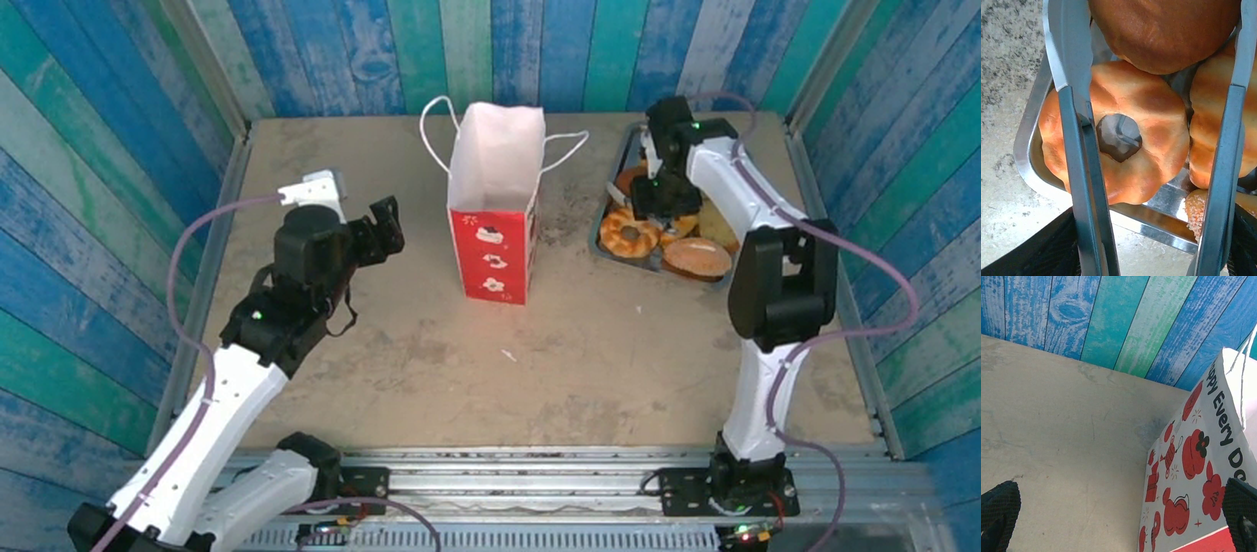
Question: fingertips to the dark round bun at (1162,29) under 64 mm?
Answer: no

